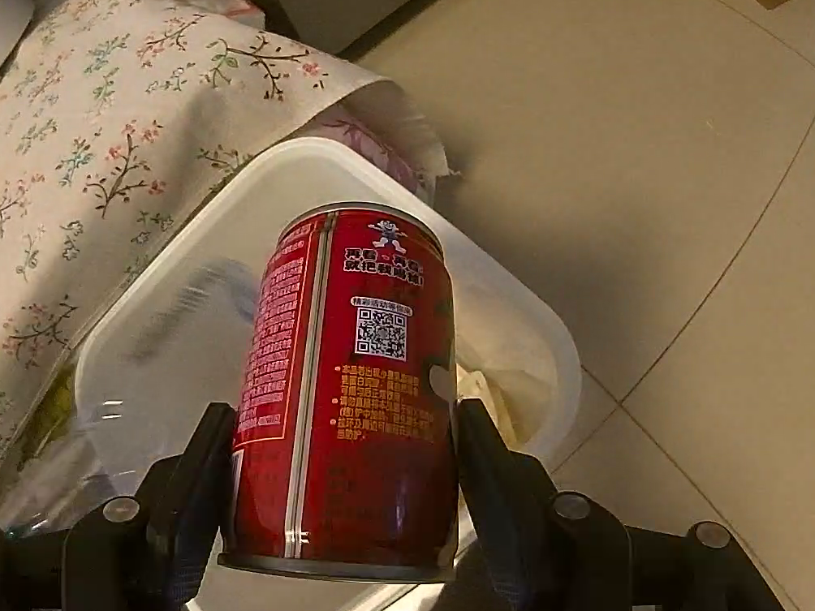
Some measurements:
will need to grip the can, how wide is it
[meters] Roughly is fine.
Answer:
0.05 metres
